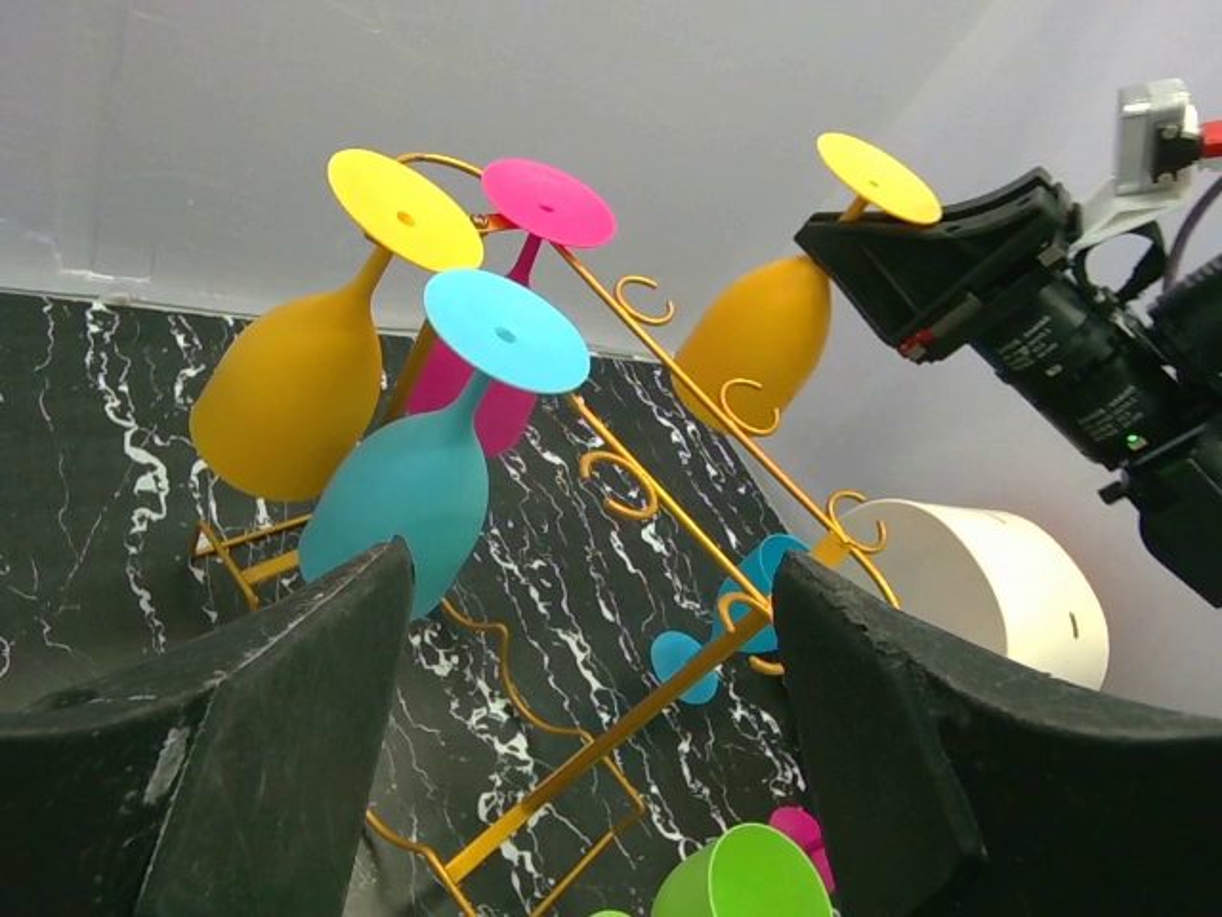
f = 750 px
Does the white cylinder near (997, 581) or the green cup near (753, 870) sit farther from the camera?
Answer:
white cylinder
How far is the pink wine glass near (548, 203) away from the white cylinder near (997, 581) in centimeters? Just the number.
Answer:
46.5
